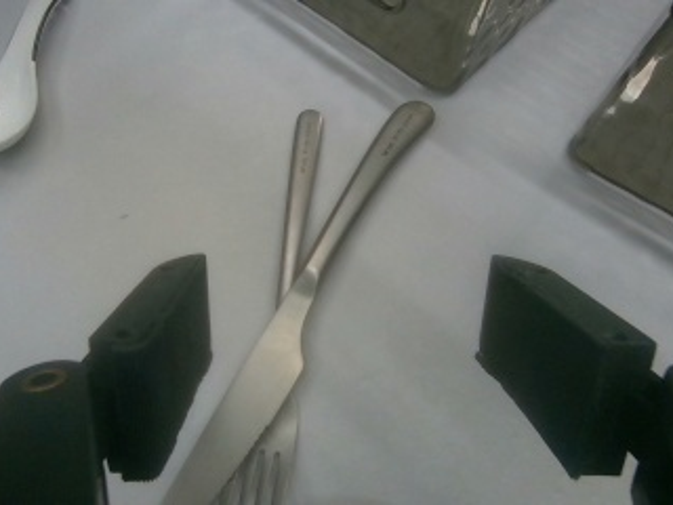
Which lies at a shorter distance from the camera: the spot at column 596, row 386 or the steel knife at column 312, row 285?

It's the spot at column 596, row 386.

